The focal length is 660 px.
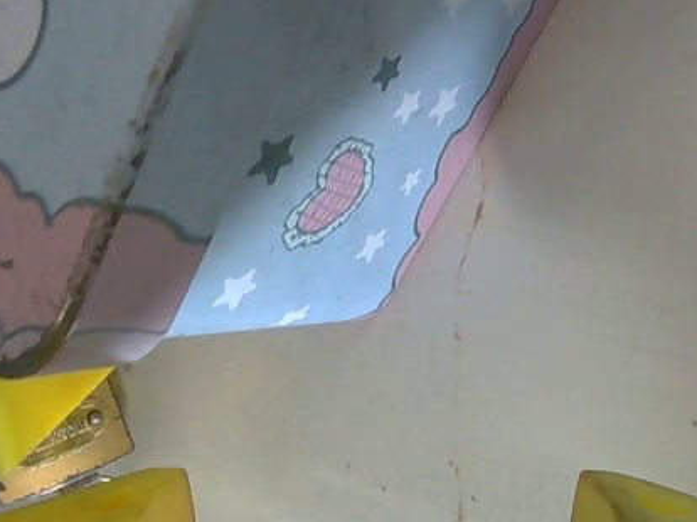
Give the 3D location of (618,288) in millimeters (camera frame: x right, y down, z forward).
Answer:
(44, 5, 106)

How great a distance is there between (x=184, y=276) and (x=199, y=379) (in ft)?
0.280

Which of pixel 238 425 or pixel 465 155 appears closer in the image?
pixel 465 155

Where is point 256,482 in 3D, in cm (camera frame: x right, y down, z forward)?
(-2.0, 4.9, 14.7)

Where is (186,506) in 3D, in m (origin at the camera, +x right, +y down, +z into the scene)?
(-0.023, 0.035, 0.094)

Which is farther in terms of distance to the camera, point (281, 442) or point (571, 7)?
point (281, 442)

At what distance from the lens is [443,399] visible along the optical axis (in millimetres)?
123

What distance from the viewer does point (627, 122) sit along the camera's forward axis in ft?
0.347

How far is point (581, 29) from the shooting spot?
0.110 m

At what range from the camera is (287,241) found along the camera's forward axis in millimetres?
89

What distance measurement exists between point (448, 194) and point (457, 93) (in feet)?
0.082

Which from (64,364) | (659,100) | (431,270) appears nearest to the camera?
(64,364)

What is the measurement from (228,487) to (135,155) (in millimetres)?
109

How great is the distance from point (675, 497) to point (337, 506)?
0.073 m

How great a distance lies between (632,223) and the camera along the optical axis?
0.105 meters

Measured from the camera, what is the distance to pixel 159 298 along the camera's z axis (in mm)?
76

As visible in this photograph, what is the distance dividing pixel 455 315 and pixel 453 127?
3.5cm

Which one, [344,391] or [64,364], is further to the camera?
[344,391]

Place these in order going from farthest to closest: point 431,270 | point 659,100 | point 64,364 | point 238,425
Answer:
point 238,425 > point 431,270 > point 659,100 > point 64,364

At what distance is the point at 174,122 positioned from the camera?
0.205 feet

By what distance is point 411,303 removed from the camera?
12.7 cm

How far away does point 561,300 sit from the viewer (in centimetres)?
11.1

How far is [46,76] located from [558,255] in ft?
0.267
